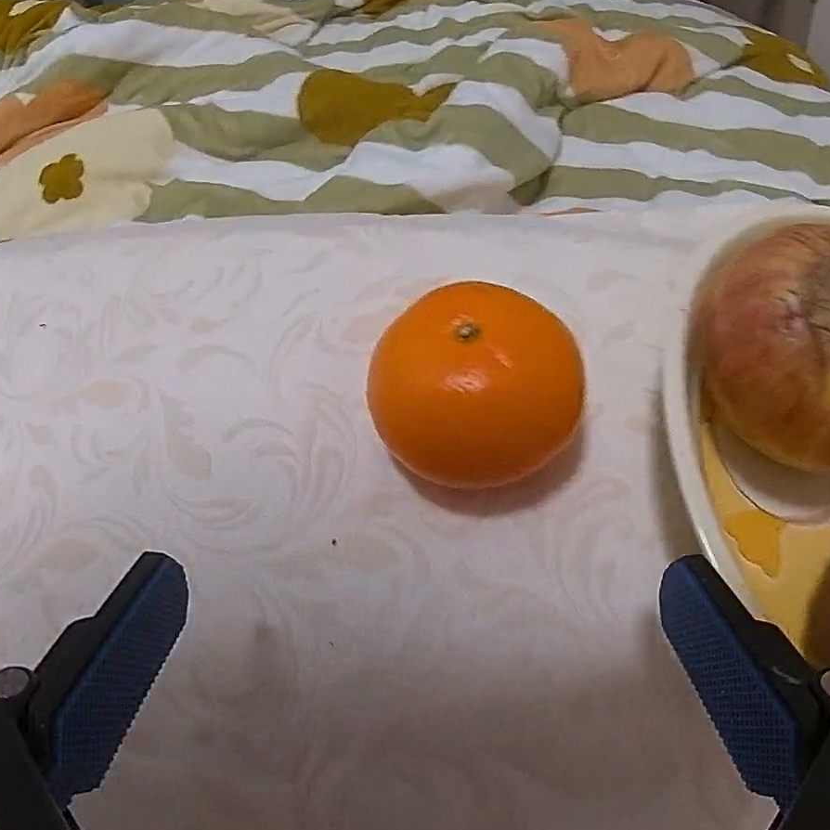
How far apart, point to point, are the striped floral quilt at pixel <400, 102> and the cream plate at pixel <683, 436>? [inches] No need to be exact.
21 in

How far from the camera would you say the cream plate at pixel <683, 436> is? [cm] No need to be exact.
13 cm

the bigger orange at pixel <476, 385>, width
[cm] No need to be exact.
6 cm

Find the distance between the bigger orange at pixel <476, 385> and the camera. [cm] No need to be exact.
13 cm

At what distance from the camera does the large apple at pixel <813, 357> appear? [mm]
111 mm

